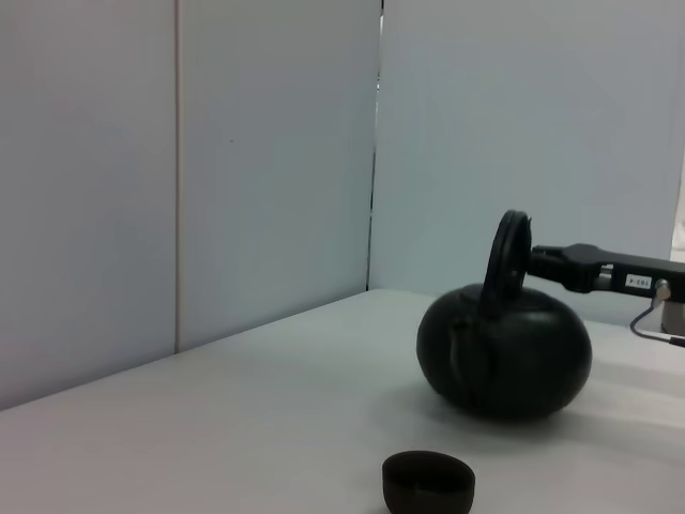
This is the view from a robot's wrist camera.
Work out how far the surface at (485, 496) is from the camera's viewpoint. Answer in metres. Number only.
0.399
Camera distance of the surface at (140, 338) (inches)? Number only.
24.0
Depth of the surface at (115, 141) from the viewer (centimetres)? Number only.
55.5
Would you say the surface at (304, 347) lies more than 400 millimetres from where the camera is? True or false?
True
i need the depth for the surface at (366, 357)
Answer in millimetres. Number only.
662
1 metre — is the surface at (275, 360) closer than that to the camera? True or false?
True
